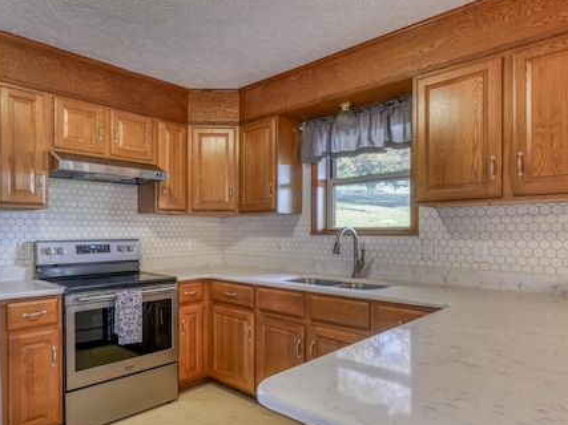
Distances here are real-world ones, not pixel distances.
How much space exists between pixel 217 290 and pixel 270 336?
1.94ft

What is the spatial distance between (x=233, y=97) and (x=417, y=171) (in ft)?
5.80

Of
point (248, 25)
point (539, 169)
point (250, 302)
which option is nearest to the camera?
point (539, 169)

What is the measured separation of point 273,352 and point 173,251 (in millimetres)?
1400

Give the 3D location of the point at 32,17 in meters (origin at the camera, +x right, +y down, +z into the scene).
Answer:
(-1.40, -1.08, 2.21)

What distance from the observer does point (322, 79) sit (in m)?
2.87

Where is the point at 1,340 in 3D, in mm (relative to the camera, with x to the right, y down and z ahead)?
(-1550, 705, 2066)

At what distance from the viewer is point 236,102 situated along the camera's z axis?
3435mm

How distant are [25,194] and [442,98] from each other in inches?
100

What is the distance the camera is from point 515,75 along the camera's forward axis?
206cm

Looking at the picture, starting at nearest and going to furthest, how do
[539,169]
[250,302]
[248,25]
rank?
[539,169] → [248,25] → [250,302]

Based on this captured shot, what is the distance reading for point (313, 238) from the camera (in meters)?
3.27

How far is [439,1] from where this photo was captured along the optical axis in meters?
2.19

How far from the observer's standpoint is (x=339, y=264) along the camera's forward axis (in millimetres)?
3069

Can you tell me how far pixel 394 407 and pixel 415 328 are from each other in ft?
2.21

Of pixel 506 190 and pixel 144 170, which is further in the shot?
pixel 144 170

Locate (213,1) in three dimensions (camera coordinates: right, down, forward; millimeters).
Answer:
(-369, -1081, 2112)

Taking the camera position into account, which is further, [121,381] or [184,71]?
[184,71]

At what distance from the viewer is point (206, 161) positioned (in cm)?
340

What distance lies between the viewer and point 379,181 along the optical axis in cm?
302

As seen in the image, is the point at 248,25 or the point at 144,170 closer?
the point at 248,25

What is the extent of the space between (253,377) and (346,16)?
2.39m

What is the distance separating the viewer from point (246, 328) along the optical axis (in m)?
2.85
